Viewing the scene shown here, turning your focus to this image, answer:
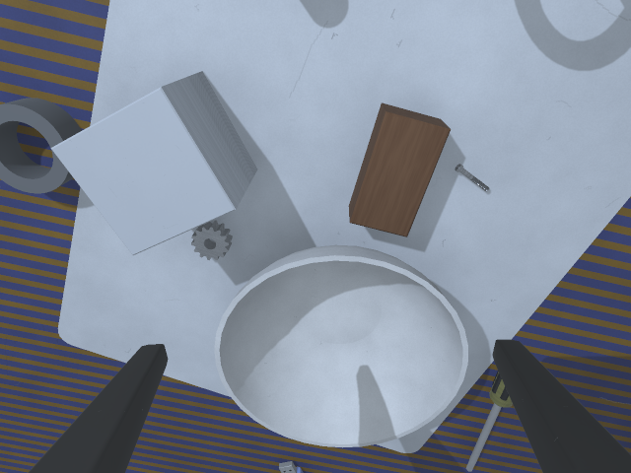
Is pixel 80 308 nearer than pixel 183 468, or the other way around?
pixel 80 308

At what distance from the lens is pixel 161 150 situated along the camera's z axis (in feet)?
0.595

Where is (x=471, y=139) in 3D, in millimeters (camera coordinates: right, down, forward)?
(86, -53, 232)

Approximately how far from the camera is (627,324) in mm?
283

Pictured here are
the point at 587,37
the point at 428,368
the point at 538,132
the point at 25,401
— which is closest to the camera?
the point at 587,37

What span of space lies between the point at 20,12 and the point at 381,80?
0.187 meters

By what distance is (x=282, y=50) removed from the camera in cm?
21.6

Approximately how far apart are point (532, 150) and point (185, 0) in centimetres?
19.8

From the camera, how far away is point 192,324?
301 millimetres

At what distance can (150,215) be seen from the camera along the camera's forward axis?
19.6cm

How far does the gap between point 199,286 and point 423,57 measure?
7.71 inches

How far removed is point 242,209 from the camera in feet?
0.846

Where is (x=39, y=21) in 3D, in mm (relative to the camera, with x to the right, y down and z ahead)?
(-141, -110, 215)

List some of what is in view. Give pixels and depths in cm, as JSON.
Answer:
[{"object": "bowl", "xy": [341, 348], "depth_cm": 29.9}, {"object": "screwdriver", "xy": [500, 401], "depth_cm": 29.9}, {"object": "gear", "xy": [210, 245], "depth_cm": 26.4}, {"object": "block", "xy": [396, 169], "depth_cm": 21.5}, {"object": "bolt", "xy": [471, 177], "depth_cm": 23.8}]

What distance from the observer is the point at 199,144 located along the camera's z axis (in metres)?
0.183

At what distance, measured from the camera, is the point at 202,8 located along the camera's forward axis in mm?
209

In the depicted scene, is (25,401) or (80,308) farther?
(25,401)

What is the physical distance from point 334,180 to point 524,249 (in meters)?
0.125
